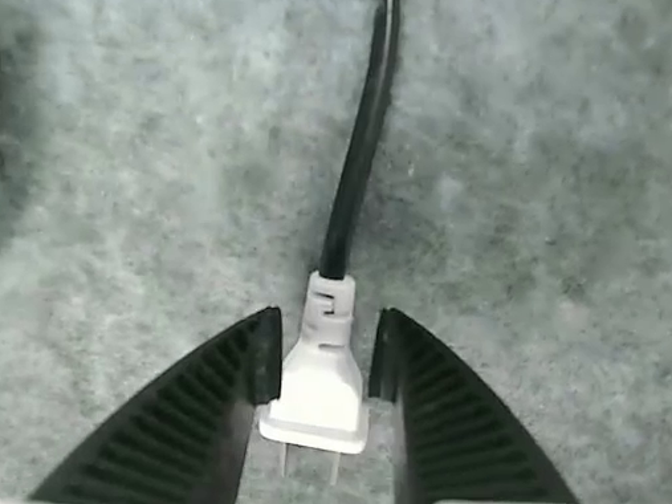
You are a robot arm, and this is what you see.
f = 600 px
Depth estimate for the spot at pixel (390, 41), please. Answer in a sentence.
The estimated depth of the spot at pixel (390, 41) from the camera is 11.4 cm.
Depth estimate for the two-prong plug seen at (316, 379), please. Answer in a sentence.
The estimated depth of the two-prong plug seen at (316, 379) from the camera is 12.5 cm.
Depth estimate for the spot at pixel (324, 386), please. Answer in a sentence.
The estimated depth of the spot at pixel (324, 386) from the camera is 12.5 cm.
Depth estimate for the spot at pixel (130, 368), please. Answer in a sentence.
The estimated depth of the spot at pixel (130, 368) from the camera is 14.3 cm.
